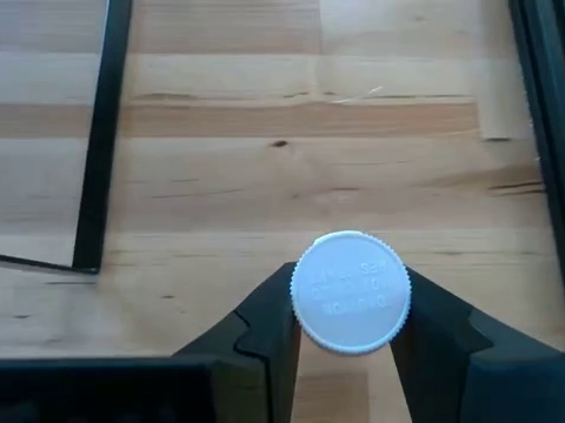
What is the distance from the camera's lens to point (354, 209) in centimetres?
17.2

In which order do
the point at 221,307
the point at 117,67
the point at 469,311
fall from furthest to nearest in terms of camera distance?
1. the point at 117,67
2. the point at 221,307
3. the point at 469,311

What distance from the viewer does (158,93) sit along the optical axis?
187mm

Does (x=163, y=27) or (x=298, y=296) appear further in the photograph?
(x=163, y=27)

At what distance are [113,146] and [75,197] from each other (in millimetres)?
28

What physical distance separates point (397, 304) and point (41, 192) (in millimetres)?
163

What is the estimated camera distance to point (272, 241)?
0.553 ft

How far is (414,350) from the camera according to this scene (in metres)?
0.078

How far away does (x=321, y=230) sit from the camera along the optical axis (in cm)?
17.0

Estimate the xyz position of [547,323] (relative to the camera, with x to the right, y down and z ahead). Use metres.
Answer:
(0.117, 0.049, 0.158)

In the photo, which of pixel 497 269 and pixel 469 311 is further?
pixel 497 269

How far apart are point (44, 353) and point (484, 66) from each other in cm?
24.3

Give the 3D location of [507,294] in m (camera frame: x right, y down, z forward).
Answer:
(0.100, 0.037, 0.161)

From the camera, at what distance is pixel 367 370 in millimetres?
155

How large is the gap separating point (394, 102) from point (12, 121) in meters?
0.180

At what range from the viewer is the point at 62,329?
159mm

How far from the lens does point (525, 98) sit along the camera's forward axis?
18.7 centimetres
